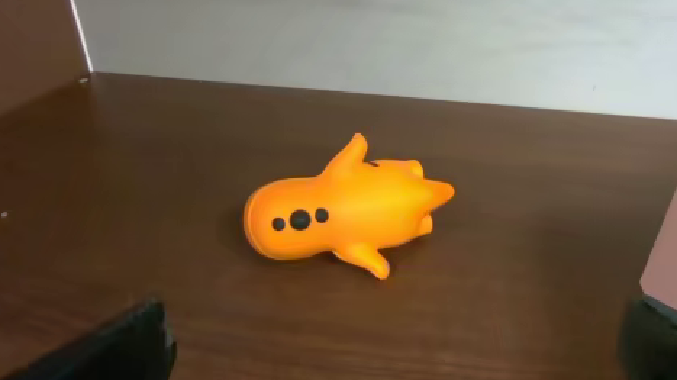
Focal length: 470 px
> Determine how far the end effector tips are from the orange toy at <351, 212>. Use m.
Approximately 0.230 m
